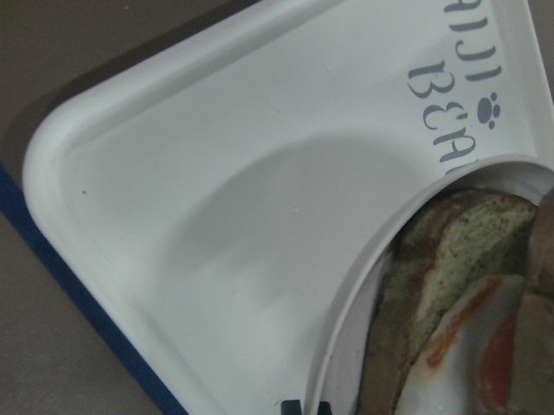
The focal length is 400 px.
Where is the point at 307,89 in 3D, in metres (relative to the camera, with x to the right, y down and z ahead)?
(0.014, -0.056, 0.186)

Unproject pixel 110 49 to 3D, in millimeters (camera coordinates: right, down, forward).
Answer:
(-63, -61, 152)

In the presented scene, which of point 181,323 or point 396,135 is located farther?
point 396,135

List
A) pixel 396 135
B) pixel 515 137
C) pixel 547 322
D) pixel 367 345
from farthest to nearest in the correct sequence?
pixel 515 137 > pixel 396 135 > pixel 367 345 > pixel 547 322

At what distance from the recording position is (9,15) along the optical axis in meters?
0.138

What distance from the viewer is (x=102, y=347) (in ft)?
0.550

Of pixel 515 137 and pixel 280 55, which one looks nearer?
pixel 280 55

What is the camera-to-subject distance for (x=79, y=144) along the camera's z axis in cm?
14.8

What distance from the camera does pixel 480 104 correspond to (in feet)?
0.763

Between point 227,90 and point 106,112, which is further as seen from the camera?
point 227,90

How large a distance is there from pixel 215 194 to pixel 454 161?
0.466 ft

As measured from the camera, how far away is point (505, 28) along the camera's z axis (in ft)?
0.755

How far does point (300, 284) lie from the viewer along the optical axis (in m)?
0.201

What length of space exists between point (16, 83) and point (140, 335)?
10.6 centimetres

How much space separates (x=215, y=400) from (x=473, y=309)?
12.2cm

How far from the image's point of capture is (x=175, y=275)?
6.81 inches

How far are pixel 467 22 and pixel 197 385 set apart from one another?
23.3cm

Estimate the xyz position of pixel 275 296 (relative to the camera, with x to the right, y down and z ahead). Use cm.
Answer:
(-0.1, 4.2, 19.6)

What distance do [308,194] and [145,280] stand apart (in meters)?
0.083

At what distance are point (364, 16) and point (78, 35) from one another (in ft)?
0.416

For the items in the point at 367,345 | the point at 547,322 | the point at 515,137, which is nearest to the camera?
the point at 547,322

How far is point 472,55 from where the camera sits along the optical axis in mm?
224

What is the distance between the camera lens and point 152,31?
0.516ft
